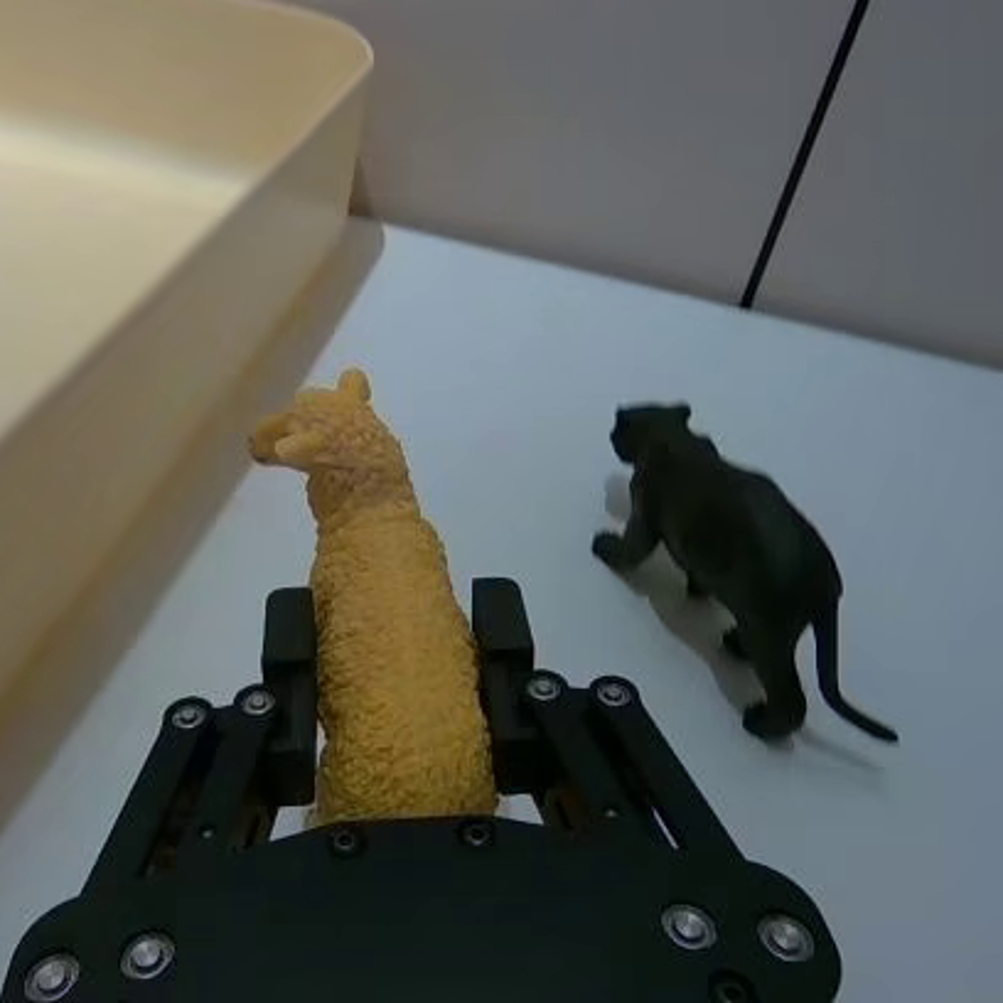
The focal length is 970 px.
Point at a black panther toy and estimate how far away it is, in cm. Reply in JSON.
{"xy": [731, 546], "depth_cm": 22.1}
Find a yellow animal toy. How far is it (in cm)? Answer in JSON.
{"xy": [369, 537], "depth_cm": 17.1}
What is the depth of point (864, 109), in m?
0.33
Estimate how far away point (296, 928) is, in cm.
10.2
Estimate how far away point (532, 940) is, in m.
0.10
